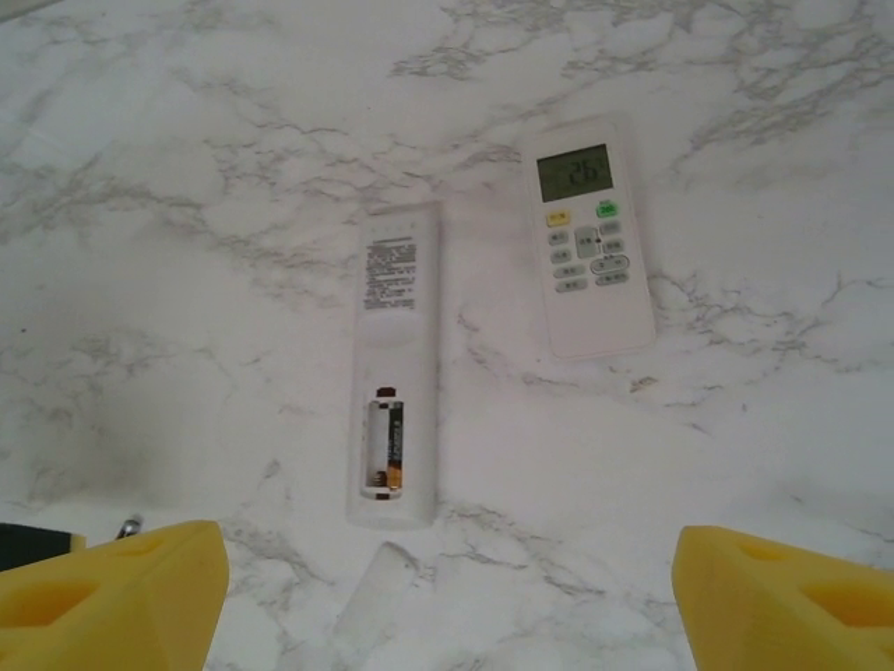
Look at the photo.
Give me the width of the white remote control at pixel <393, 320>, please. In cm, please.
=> 4.9
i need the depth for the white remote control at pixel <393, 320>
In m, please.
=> 0.313
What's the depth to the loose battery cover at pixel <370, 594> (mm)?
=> 306
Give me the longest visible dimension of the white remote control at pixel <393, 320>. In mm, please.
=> 183
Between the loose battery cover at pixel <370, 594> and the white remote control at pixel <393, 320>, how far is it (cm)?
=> 15.4
